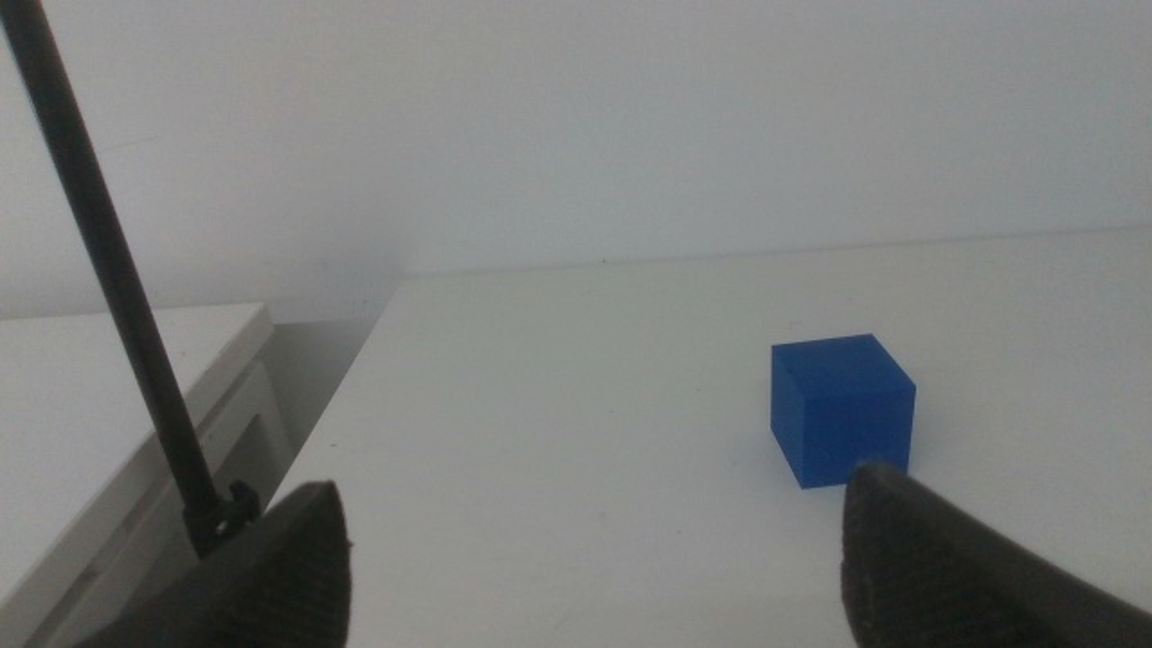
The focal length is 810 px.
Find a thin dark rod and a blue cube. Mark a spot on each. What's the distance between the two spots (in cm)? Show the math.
Thin dark rod: at (117, 287), depth ≈ 43.0 cm
Blue cube: at (841, 409), depth ≈ 36.3 cm
Difference in the image plane ≈ 36.3 cm
Depth difference = 43.0 - 36.3 = 6.7 cm
Straight-line distance = √(difference in the image plane² + depth difference²) = √(36.3² + 6.7²) = 36.9 cm
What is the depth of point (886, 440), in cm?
37.4
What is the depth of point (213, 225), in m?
0.656
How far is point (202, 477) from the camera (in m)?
0.489
